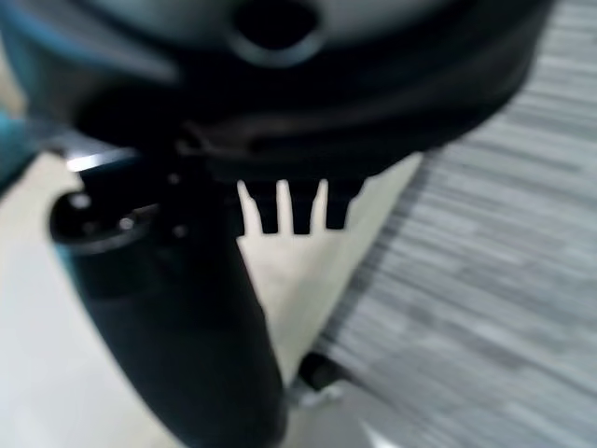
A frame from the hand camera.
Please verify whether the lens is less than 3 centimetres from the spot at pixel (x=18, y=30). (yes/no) No.
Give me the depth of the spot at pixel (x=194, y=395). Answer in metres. I'd say 0.092 metres.
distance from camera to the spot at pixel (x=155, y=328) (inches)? Approximately 3.0 inches.
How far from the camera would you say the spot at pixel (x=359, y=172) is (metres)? 0.074 metres, roughly.
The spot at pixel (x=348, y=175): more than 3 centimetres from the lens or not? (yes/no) Yes.
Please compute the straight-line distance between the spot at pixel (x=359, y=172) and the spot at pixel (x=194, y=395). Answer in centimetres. Best guess: 8.7 centimetres.
